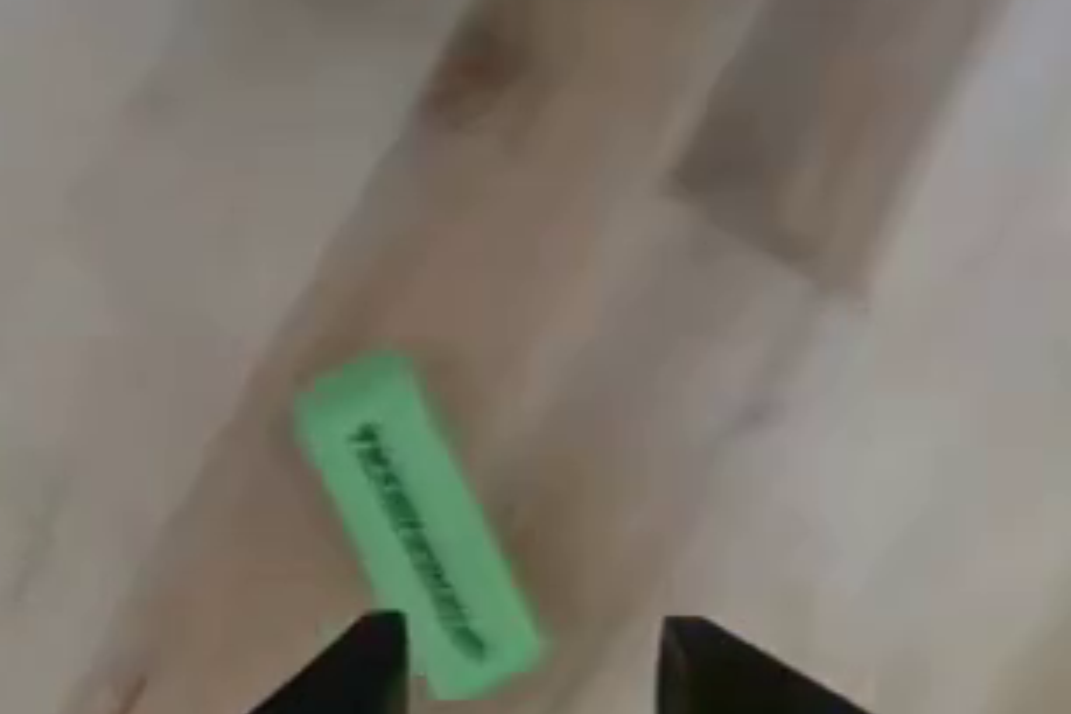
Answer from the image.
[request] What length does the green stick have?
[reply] Roughly 5.7 cm at its longest.
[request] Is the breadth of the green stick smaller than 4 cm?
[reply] Yep
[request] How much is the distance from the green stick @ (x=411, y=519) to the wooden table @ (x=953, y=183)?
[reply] Just about 10.8 cm.
